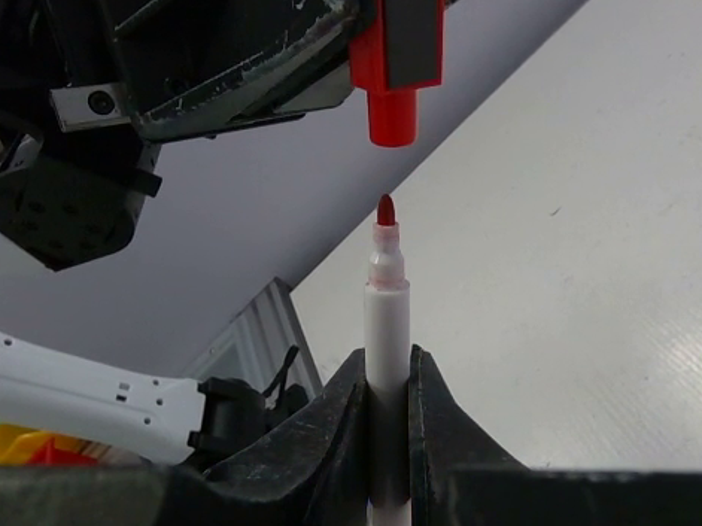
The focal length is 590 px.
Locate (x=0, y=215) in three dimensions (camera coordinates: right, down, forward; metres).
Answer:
(-0.153, -0.021, 0.275)

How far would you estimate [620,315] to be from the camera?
1.487 feet

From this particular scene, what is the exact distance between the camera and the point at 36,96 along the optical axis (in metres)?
0.249

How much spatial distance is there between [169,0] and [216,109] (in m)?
0.025

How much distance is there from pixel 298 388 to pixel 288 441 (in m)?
0.597

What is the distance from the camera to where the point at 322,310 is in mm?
731

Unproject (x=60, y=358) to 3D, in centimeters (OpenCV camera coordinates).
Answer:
(-22.3, 7.4, 47.2)

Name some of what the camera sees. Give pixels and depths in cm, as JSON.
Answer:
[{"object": "thin white pen", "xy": [386, 327], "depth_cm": 11.5}, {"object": "red cap", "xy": [397, 42], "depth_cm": 9.8}]

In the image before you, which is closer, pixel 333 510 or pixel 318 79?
pixel 333 510

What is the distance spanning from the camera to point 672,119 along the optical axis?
1.683 ft

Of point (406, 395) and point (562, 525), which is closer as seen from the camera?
point (562, 525)

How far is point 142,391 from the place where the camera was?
0.493 metres

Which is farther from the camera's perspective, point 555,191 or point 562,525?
point 555,191

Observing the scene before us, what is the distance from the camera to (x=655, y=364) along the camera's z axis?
1.360ft

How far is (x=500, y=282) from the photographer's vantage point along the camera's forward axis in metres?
0.558

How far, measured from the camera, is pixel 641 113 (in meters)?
0.541

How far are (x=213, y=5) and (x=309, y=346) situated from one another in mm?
600

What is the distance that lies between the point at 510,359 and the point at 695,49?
1.140 feet
